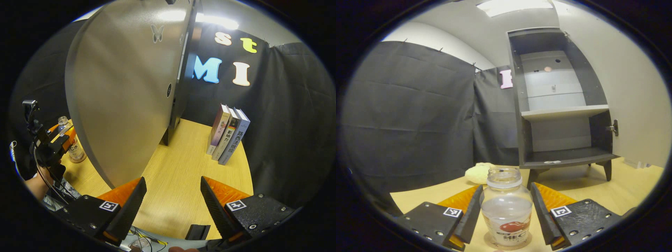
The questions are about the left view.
Tell me the distance from the camera to point <164, 168>. Use inches. Roughly is fine.
Answer: roughly 16 inches
Which of the two, point <240, 168> or point <245, 179>, is further from the camera?
Answer: point <240, 168>
what depth is point <174, 170> at
Use inches. Roughly is fine.
Answer: roughly 15 inches
How much distance separates the camera from point <177, 70> (inches)? Roughly is fine.
Answer: roughly 12 inches
What's the distance from my viewpoint to point <206, 174> (inches)? Roughly is fine.
Answer: roughly 15 inches
From point <240, 168>, how far is point <206, 174> (inches)? Roughly is fine.
Answer: roughly 7 inches
How far off is point <177, 70> from point <164, 168> (inches)? Roughly is fine.
Answer: roughly 15 inches
Depth estimate for point <243, 83>, please. Use inches. Roughly is fine.
Answer: roughly 28 inches
